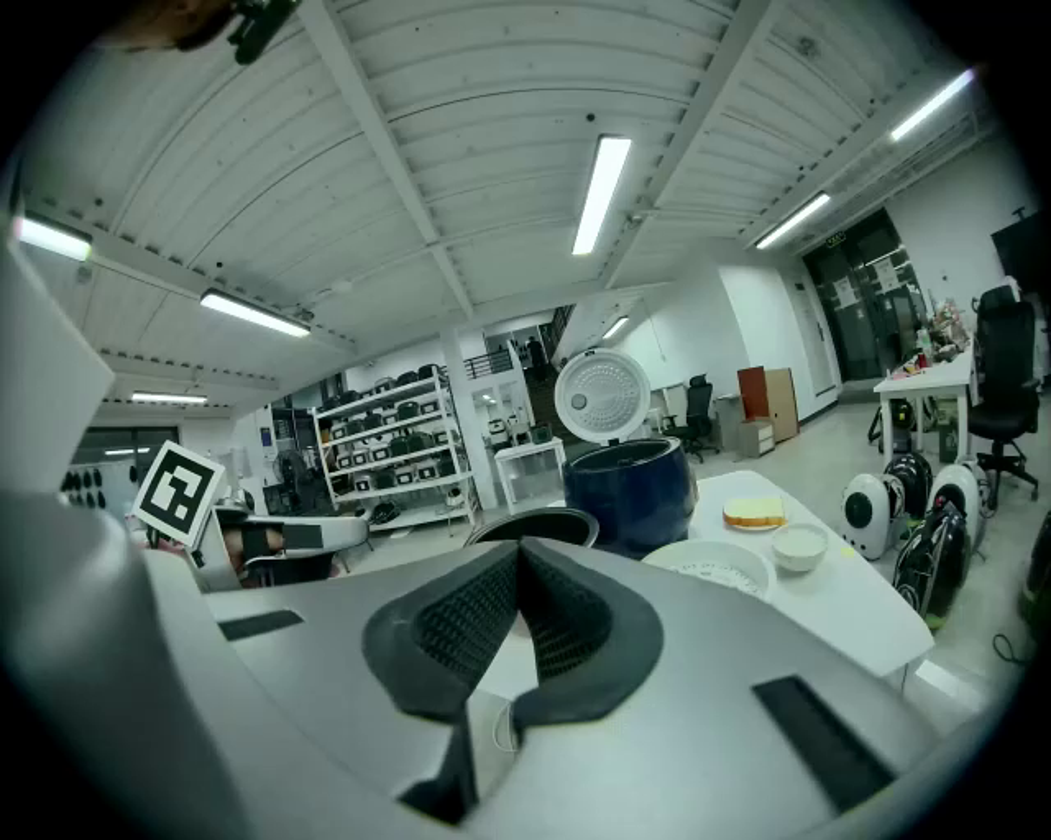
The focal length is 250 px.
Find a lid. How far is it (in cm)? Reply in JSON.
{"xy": [603, 389], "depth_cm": 69.6}
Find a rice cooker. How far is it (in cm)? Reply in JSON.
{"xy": [636, 486], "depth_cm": 41.2}
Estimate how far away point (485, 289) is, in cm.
310.6
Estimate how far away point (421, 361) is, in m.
4.542
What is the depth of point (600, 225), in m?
1.713
